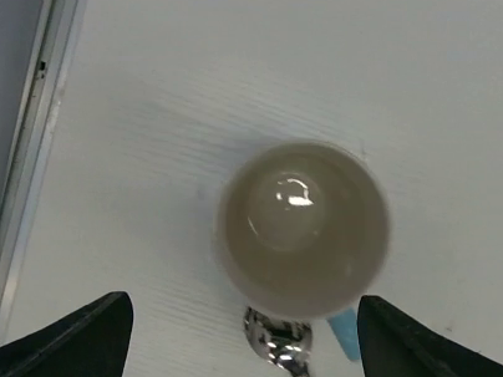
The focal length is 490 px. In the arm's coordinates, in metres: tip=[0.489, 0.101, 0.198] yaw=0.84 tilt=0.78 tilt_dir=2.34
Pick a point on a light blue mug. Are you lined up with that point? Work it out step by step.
Light blue mug: at (301, 220)
Where the gripper would land if lowered straight down: (240, 267)
Gap right in the image ≈ 0.029 m
Gap up in the image ≈ 0.021 m
Image right, in the arm's axes = (cos(yaw), sin(yaw)) = (cos(0.84), sin(0.84)) = (0.667, 0.745)
Image up, in the arm's axes = (-sin(yaw), cos(yaw)) = (-0.745, 0.667)
Move = gap right × image right + gap up × image up = 0.029 × (0.667, 0.745) + 0.021 × (-0.745, 0.667) = (0.004, 0.036) m
Goal = tip + move = (0.489, 0.101) + (0.004, 0.036) = (0.493, 0.137) m
Distance to move = √(0.004² + 0.036²) = 0.036 m
Lined up (within 0.02 m)? 0.036 ≥ 0.02, so no
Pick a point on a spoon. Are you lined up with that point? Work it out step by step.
Spoon: at (283, 342)
Where the gripper would land if lowered straight down: (240, 267)
Gap right in the image ≈ 0.029 m
Gap up in the image ≈ -0.062 m
Image right, in the arm's axes = (cos(yaw), sin(yaw)) = (cos(0.84), sin(0.84)) = (0.667, 0.745)
Image up, in the arm's axes = (-sin(yaw), cos(yaw)) = (-0.745, 0.667)
Move = gap right × image right + gap up × image up = 0.029 × (0.667, 0.745) + (-0.062) × (-0.745, 0.667) = (0.066, -0.020) m
Goal = tip + move = (0.489, 0.101) + (0.066, -0.020) = (0.555, 0.081) m
Distance to move = √(0.066² + (-0.020)²) = 0.069 m
Lined up (within 0.02 m)? 0.069 ≥ 0.02, so no
